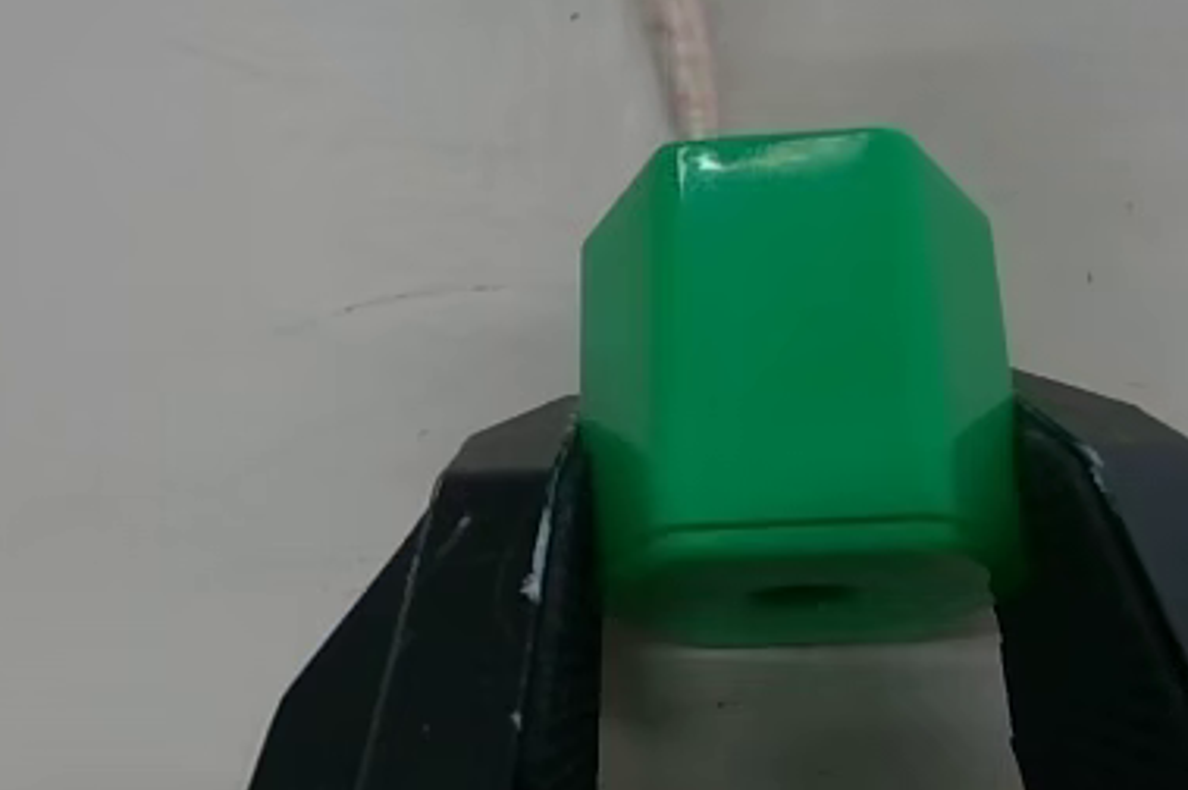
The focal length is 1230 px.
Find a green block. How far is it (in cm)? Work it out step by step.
Location: (797, 355)
Endpoints: (583, 400), (1009, 377)
Size in pixels = sqrt((1009 - 583)^2 + (400 - 377)^2) = 427 px
Physical size ≈ 3.0 cm
Depth = focal length * physical size / size in pixels = 1230 * 3.0 / 427 = 8.6 cm
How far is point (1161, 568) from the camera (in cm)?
6.6
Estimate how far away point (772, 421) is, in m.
0.078
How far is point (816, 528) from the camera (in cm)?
7.5
